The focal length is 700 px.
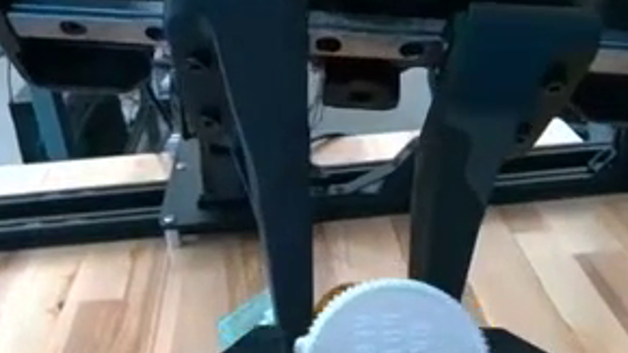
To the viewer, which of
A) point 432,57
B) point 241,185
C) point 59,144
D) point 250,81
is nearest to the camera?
point 250,81

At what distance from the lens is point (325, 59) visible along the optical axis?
190 millimetres

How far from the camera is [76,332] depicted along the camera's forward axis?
0.50m

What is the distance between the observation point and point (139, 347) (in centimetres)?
48.1

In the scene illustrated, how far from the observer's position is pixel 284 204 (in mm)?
142

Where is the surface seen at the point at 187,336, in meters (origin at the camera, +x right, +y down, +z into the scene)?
(-0.089, 0.113, 0.487)

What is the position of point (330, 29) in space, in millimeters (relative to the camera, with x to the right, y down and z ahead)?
(4, -35, 174)

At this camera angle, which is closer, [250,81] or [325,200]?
[250,81]

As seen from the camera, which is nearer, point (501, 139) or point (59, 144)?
point (501, 139)

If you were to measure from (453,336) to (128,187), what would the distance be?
1.994ft

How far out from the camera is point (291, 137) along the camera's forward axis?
0.472 ft

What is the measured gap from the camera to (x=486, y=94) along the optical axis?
0.15 meters

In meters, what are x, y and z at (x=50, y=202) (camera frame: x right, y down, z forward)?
(-0.244, 0.025, 0.654)

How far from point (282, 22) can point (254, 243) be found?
45.9 cm

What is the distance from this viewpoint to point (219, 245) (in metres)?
0.60

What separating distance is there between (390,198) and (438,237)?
469 millimetres

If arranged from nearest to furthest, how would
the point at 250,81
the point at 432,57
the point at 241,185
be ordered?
the point at 250,81 → the point at 432,57 → the point at 241,185

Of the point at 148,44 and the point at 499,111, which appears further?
the point at 148,44

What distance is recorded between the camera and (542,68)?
0.497ft

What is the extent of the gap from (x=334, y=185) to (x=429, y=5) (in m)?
0.47

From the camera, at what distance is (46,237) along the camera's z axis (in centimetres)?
61.4

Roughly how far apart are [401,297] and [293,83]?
0.06 metres

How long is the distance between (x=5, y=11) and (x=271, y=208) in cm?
8.9
